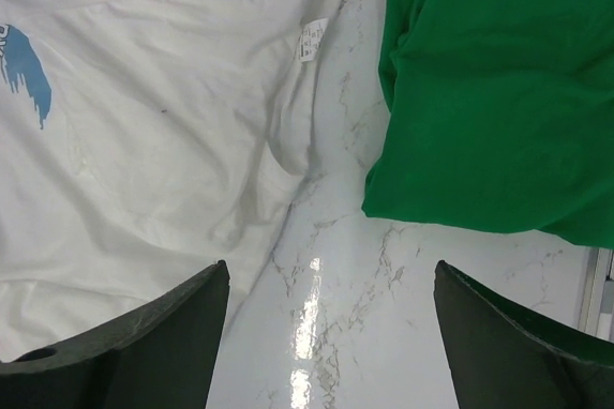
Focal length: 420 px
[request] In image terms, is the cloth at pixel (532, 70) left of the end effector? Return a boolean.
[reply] false
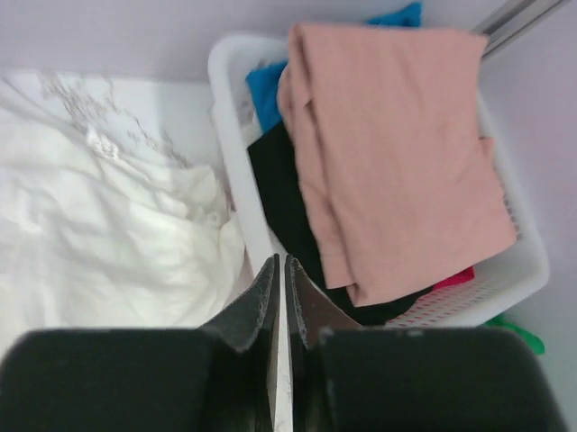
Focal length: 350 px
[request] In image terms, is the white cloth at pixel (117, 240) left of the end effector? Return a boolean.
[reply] true
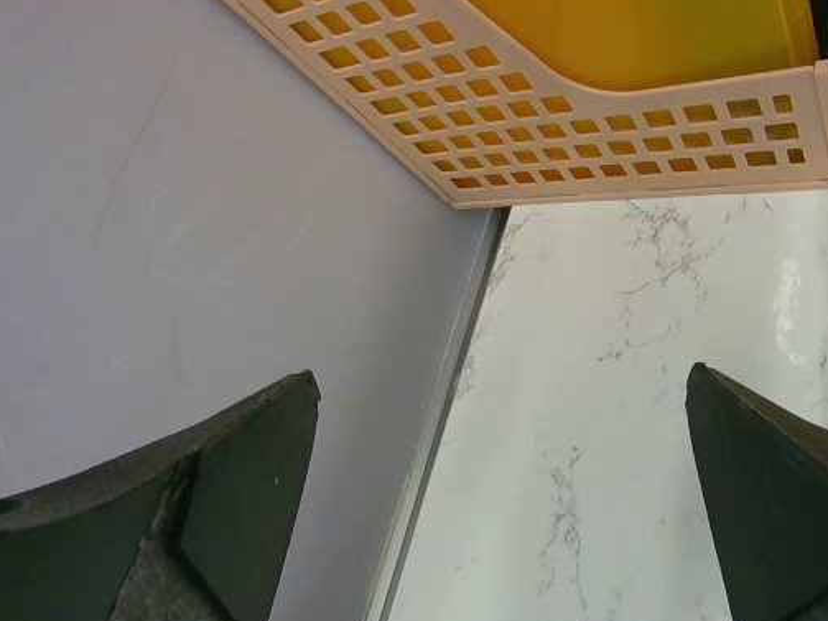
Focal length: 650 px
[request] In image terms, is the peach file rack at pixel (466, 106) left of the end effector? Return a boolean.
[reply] true
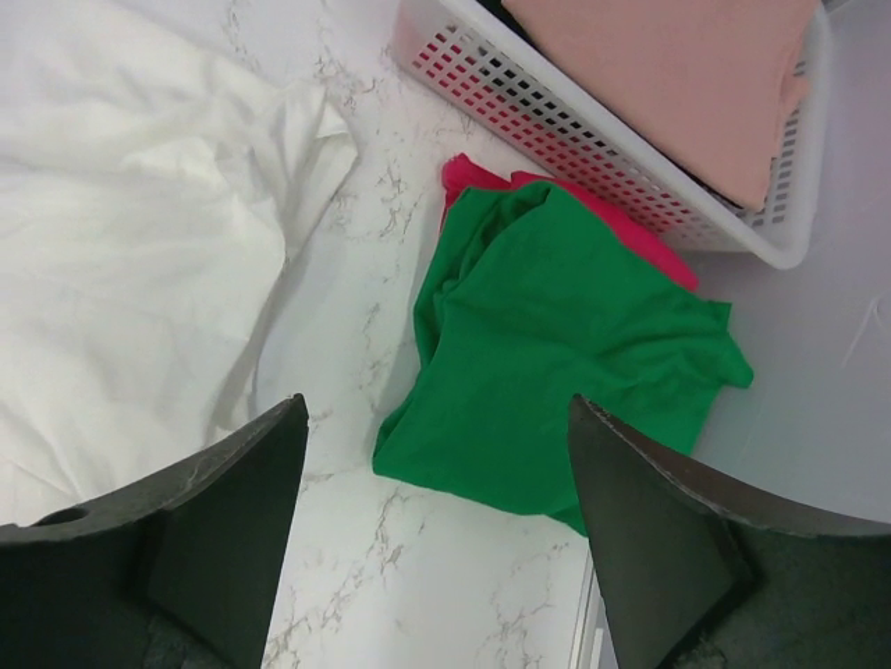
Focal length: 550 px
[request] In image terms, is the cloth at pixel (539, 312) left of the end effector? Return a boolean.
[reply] false
